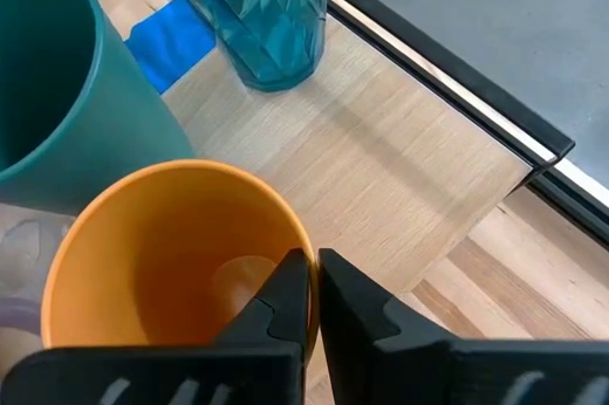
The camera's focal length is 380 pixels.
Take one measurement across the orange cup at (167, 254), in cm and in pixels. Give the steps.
True size: about 6.7 cm
Edges: (58, 251), (314, 260)
Size in the image = sqrt((314 - 58)^2 + (260 - 251)^2) = 256 px
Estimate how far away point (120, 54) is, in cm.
12.8
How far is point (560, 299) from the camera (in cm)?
31.2
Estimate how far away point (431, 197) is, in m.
0.208
